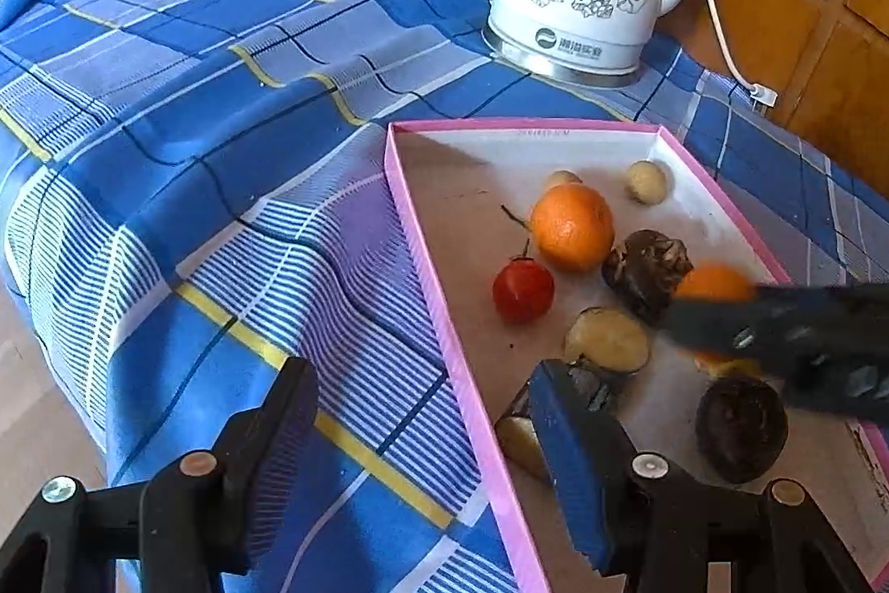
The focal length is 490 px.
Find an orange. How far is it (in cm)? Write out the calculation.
Pixel: (570, 224)
Edges: (533, 207), (612, 246)
Span in the image = √((612 − 533)² + (246 − 207)²) = 88 px
Real span ≈ 4.0 cm
Distance from the camera = focal length × real span / span in the image = 490 × 4.0 / 88 = 22.3 cm
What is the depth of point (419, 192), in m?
0.254
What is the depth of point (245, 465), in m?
0.076
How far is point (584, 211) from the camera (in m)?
0.208
